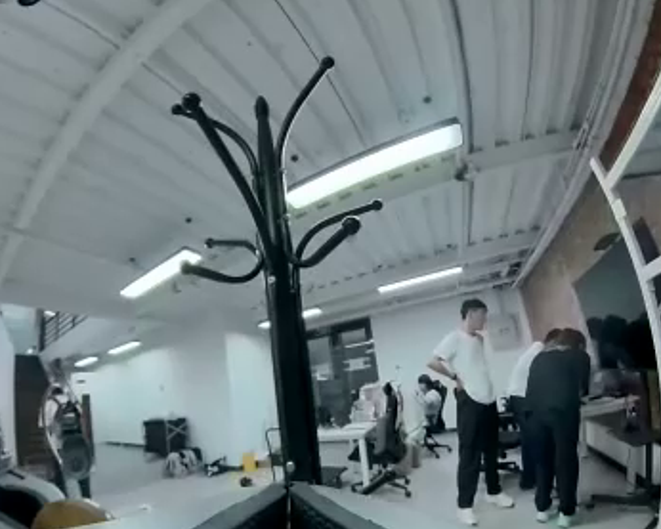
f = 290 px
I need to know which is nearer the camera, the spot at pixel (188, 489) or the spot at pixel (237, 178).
the spot at pixel (237, 178)
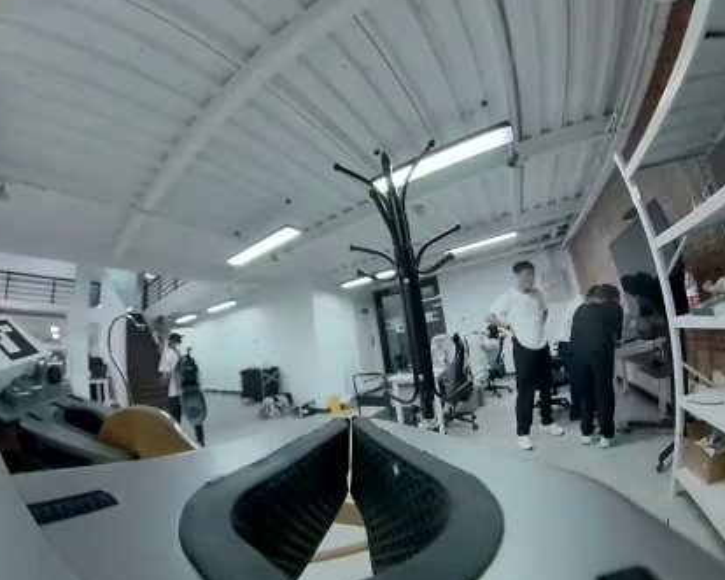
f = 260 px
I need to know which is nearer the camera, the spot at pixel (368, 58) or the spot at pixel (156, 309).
the spot at pixel (368, 58)
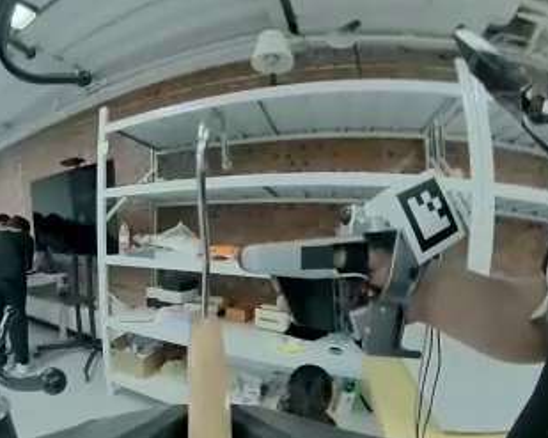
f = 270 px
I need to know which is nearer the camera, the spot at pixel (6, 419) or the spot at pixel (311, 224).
the spot at pixel (6, 419)
